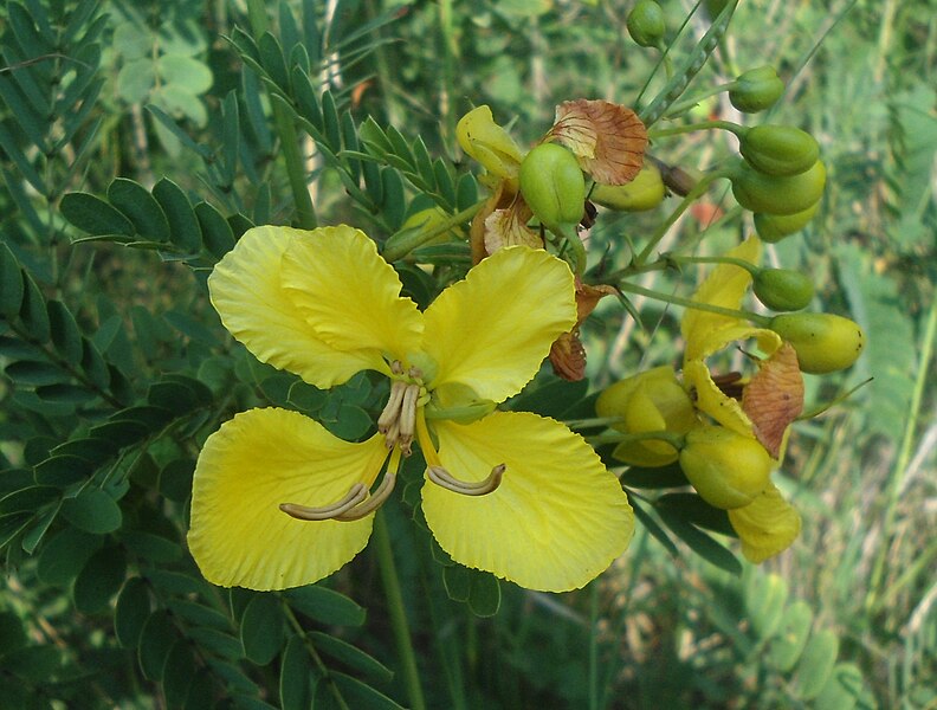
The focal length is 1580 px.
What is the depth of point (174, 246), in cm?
18.9
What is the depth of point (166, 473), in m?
0.197
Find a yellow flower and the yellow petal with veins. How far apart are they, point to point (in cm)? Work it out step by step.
Yellow flower: at (433, 404), depth ≈ 18.5 cm
Yellow petal with veins: at (529, 502), depth ≈ 17.7 cm
Difference in the image plane ≈ 1.5 cm
Depth difference = 18.5 - 17.7 = 0.8 cm
Straight-line distance = √(difference in the image plane² + depth difference²) = √(1.5² + 0.8²) = 1.7 cm
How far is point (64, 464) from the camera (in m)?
0.188
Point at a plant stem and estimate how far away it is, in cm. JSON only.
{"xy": [697, 304], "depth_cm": 19.0}
